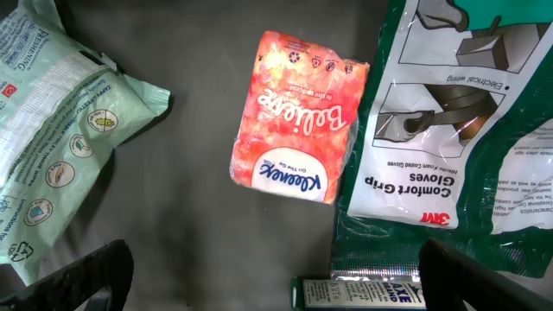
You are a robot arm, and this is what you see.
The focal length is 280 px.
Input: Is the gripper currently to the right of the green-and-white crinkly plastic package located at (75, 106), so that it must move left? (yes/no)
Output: yes
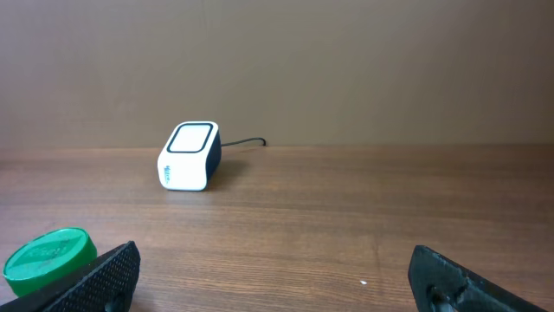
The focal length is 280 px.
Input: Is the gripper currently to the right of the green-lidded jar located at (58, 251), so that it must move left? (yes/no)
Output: yes
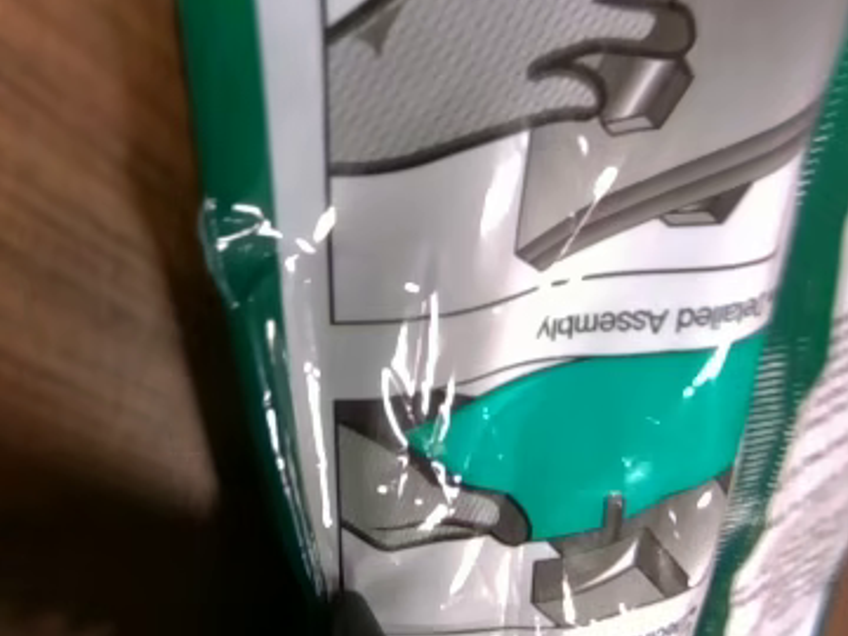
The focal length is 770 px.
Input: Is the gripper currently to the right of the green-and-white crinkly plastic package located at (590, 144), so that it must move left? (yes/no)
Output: no
